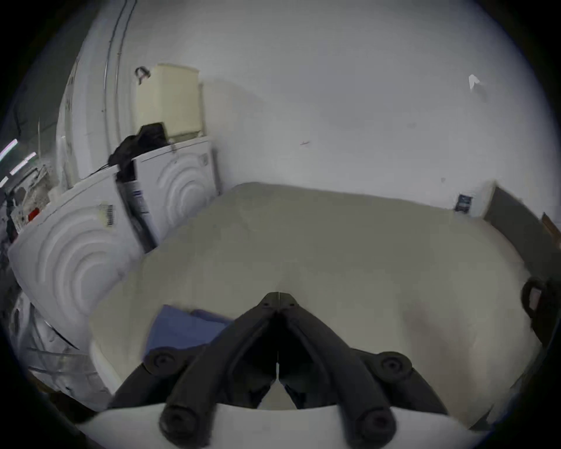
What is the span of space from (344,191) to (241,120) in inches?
27.99

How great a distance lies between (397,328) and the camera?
26.6 centimetres

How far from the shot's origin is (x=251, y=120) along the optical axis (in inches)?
31.30

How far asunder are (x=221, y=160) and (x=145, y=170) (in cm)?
49.5

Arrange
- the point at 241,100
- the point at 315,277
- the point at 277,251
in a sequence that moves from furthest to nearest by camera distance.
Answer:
the point at 241,100 > the point at 277,251 > the point at 315,277

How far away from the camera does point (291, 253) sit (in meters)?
0.503

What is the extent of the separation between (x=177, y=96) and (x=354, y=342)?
4.339 ft

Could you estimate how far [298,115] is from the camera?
74.0 cm

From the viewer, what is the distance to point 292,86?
66.6cm

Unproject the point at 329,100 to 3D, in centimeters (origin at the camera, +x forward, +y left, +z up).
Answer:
(66.6, -24.8, 63.6)

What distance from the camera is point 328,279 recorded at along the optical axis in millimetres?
413

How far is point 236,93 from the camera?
72.4 centimetres

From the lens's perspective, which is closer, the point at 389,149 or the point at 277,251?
the point at 277,251

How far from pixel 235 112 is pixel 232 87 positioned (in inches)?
6.24

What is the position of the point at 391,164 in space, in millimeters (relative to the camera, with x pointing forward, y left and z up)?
(748, -609, 337)

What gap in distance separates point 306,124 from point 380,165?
1.500 ft

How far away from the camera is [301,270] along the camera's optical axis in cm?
44.2

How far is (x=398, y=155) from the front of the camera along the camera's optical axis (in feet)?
2.328

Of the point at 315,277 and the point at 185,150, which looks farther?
the point at 185,150

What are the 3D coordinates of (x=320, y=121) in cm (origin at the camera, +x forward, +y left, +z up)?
(73.5, -20.2, 53.5)

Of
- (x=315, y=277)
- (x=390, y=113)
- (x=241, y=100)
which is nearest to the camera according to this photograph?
(x=315, y=277)

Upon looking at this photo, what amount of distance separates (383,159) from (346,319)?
829 millimetres
